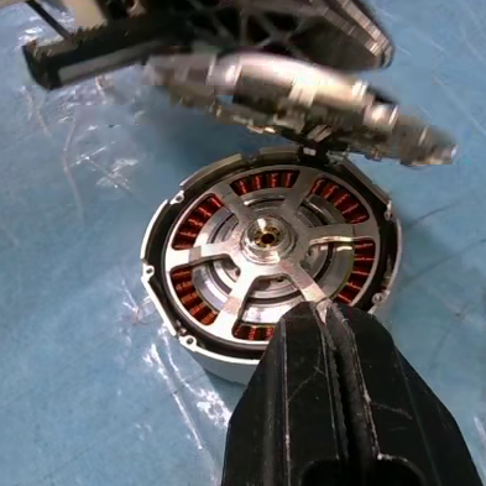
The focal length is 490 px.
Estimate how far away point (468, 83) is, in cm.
24.8
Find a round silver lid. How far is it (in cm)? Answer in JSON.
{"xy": [298, 97], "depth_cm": 11.4}
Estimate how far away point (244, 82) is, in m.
0.120
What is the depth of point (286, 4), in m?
0.122
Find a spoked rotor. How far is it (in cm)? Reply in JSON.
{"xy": [267, 231], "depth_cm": 17.2}
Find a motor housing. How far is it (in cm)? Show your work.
Location: (208, 336)
Edge pixels: (160, 310), (380, 190)
Apparent size = √((380 − 160)² + (310 − 190)²) = 251 px
Physical size ≈ 8.8 cm
Depth = focal length × physical size / apparent size = 490 × 8.8 / 251 = 17.2 cm
